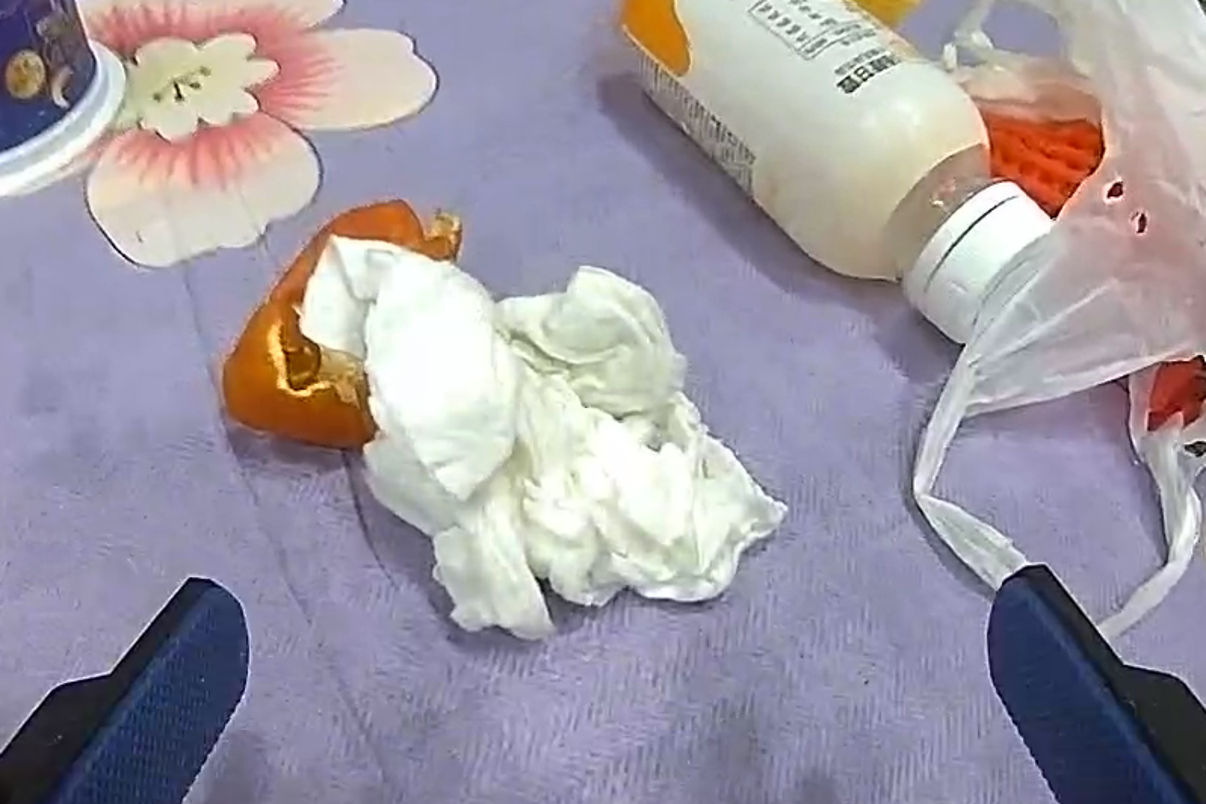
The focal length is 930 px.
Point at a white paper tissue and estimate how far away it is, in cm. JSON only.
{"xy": [543, 439], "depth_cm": 15.6}
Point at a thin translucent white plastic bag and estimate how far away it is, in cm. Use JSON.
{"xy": [1164, 262], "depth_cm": 19.5}
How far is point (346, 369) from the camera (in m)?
0.158
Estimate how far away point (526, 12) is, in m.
0.319
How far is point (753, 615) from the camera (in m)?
0.173
